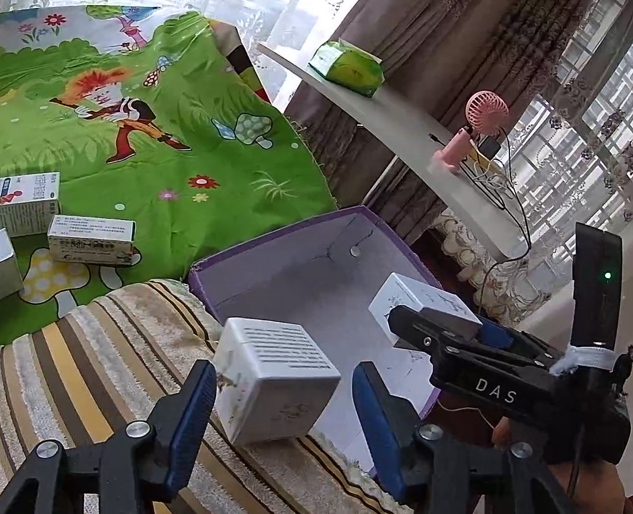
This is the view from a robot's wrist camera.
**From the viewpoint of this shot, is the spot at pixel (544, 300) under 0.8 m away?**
no

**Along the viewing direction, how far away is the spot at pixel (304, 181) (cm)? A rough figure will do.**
About 45 cm from the camera.

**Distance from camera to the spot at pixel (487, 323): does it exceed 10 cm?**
yes

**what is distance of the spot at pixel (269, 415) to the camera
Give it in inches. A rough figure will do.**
I'd estimate 4 in.

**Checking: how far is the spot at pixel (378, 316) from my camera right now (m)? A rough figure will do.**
About 0.22 m from the camera.

